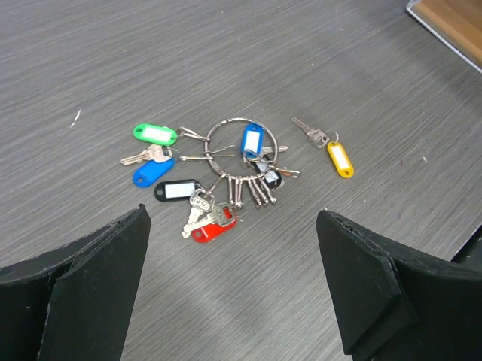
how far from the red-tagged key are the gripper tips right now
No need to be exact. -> 15 centimetres
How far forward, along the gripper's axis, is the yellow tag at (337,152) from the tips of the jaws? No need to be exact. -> 17 centimetres
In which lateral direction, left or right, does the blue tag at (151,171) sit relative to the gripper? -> Left
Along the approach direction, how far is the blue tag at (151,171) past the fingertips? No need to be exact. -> 12 centimetres
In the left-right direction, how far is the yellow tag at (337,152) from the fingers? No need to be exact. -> 12 centimetres right
